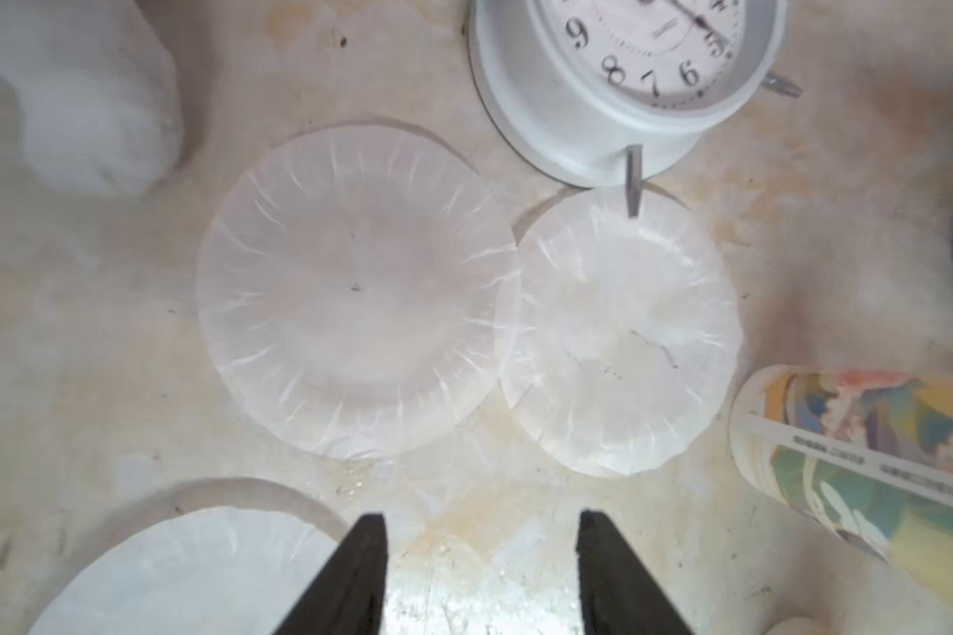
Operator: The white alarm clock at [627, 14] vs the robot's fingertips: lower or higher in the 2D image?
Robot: The white alarm clock at [627, 14] is higher in the 2D image.
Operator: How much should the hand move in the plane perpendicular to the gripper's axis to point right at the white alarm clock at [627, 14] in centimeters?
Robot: 5.3 cm right and 9.9 cm up, roughly.
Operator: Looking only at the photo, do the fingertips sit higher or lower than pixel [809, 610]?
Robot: The fingertips are higher in the photo.
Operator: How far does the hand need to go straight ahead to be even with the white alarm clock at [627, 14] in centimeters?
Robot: Still 12.0 cm.
